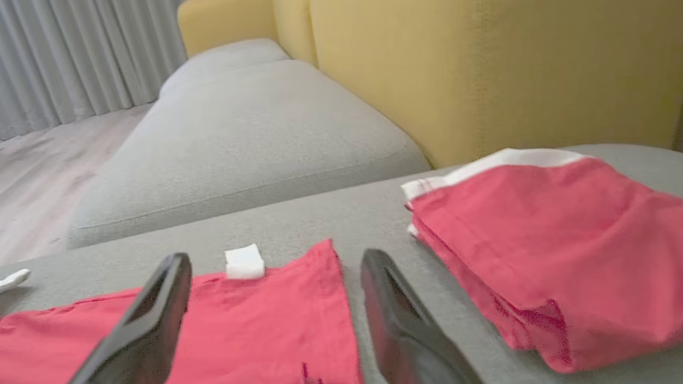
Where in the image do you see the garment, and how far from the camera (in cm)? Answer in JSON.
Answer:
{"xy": [254, 368], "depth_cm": 18.9}

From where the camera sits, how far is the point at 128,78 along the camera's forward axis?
3.364 metres

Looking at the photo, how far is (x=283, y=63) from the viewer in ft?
4.668

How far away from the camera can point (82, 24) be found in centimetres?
314.1

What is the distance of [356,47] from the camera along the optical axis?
3.312 ft

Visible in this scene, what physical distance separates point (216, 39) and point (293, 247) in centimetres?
277.5

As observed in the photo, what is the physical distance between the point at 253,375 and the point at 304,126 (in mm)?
560

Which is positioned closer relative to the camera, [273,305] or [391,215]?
[273,305]

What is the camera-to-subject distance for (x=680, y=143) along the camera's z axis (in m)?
0.644

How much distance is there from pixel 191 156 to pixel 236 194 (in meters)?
0.135

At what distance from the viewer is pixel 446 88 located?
2.005 ft

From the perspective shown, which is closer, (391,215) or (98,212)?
(391,215)

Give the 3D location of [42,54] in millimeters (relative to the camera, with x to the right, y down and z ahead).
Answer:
(-2371, -1117, 3125)

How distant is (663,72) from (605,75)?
3.27 inches

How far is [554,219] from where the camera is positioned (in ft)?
0.813

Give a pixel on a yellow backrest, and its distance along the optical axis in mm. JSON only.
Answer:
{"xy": [493, 16], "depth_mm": 534}

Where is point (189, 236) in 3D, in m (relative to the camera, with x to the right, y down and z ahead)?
(-0.142, 0.041, 0.381)

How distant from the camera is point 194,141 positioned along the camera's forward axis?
27.57 inches

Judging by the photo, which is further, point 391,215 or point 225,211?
point 225,211
